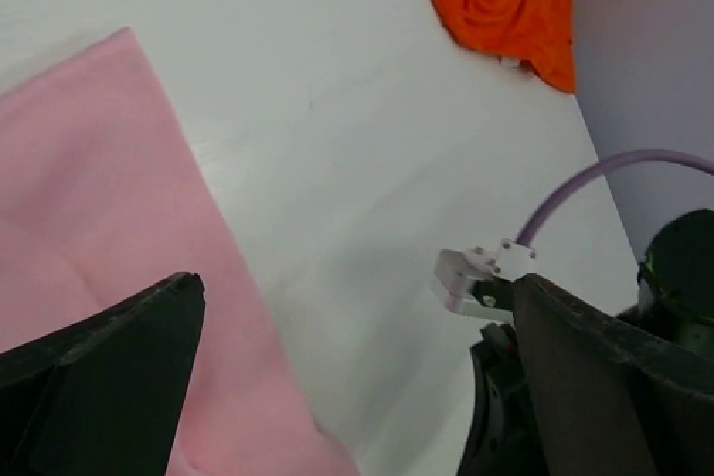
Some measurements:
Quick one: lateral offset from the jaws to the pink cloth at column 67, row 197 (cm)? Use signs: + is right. -15.6
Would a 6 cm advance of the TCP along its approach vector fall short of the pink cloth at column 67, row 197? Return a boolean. True
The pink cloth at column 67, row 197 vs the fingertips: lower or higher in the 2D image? Higher
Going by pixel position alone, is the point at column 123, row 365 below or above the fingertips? Below
